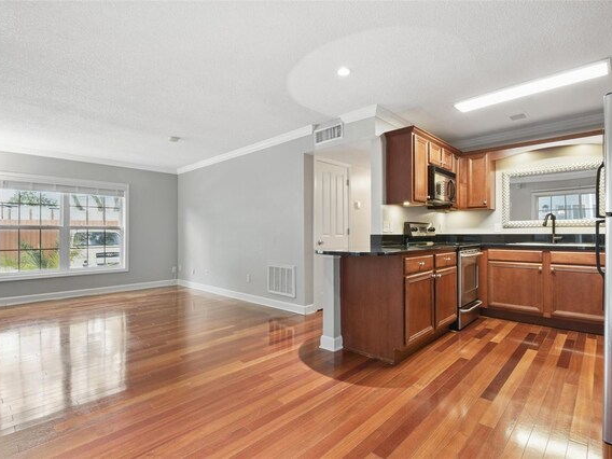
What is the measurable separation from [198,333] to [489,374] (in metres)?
2.83

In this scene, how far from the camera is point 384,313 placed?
2.74 m

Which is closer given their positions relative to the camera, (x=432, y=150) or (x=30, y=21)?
(x=30, y=21)

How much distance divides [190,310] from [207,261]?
5.53ft

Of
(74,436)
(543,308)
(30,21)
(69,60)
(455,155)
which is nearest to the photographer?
(74,436)

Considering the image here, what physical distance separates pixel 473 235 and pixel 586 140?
5.66 ft

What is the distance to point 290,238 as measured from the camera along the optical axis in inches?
183

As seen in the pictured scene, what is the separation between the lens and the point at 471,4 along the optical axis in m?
1.95

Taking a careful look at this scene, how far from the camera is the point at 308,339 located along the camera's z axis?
3.33 m

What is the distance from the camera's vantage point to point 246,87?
312 cm

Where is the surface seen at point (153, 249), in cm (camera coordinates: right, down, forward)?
(-312, 41, 678)

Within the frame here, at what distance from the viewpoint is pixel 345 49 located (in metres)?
2.44

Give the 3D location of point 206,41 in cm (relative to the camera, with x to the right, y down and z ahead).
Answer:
(-71, -134, 236)

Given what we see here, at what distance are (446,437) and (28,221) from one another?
659 cm

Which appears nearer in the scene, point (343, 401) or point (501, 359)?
point (343, 401)

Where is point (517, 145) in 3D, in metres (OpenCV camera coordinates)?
(2.73, -1.07, 4.14)

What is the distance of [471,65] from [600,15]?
81 cm

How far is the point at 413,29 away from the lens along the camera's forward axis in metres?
2.20

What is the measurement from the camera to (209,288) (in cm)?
618

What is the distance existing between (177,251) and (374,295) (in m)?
5.48

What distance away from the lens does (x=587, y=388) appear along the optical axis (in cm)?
221

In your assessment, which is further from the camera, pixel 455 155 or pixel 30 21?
pixel 455 155

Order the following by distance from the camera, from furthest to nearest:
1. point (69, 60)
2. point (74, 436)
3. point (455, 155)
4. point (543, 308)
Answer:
point (455, 155), point (543, 308), point (69, 60), point (74, 436)
